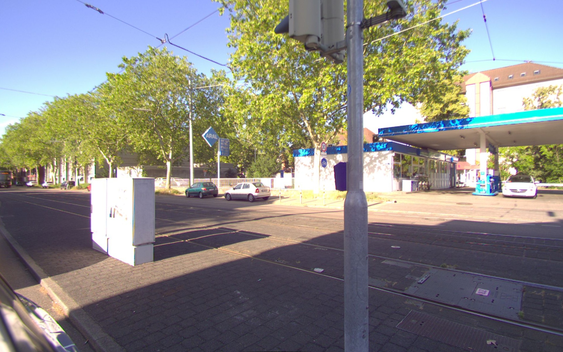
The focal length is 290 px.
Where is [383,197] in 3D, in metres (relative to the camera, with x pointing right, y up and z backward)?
(7.39, -1.51, -20.38)

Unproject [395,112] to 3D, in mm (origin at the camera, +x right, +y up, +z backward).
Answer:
(8308, 4258, -20604)

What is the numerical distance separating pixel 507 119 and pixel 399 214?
1148cm

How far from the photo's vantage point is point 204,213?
39.4 feet

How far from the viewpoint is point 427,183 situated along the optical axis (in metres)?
26.7

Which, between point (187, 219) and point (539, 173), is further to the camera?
point (539, 173)

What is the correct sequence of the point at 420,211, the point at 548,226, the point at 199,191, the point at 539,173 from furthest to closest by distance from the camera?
the point at 539,173 > the point at 199,191 > the point at 420,211 > the point at 548,226

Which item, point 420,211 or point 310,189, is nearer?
point 420,211

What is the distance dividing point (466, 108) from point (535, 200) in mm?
36683

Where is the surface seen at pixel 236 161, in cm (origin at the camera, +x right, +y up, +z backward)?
(-897, 293, -6489)

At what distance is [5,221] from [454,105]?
5632 cm

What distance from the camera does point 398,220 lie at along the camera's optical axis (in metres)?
10.1

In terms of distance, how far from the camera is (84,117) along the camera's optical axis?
127ft

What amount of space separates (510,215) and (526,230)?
5006mm

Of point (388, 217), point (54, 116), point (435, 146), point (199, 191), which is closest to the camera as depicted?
point (388, 217)

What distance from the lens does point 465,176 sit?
157ft

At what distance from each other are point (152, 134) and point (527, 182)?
36.3 meters

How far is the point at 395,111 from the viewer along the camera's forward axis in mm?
20607

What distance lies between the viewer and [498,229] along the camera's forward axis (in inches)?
312

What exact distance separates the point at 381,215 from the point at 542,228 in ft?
16.5

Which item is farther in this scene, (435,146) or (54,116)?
(54,116)

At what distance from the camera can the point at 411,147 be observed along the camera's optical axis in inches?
1026

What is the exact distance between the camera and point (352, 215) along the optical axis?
11.6 m
